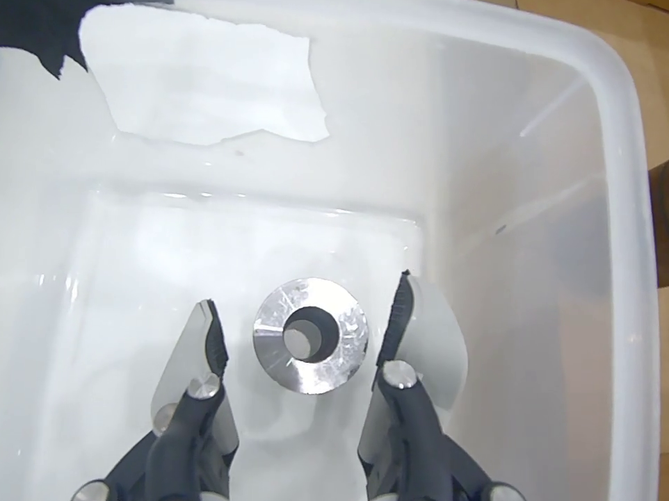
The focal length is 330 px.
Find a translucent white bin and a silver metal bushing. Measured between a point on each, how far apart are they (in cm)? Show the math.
Translucent white bin: pixel (49, 249), depth ~ 15.2 cm
Silver metal bushing: pixel (311, 331), depth ~ 11.4 cm
Gap across the image ~ 12.8 cm
Depth gap = 15.2 - 11.4 = 3.8 cm
Distance = sqrt(gap across the image**2 + depth gap**2) = sqrt(12.8**2 + 3.8**2) = 13.4 cm
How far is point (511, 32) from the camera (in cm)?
7.8
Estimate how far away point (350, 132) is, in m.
0.119
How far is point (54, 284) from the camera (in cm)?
15.1
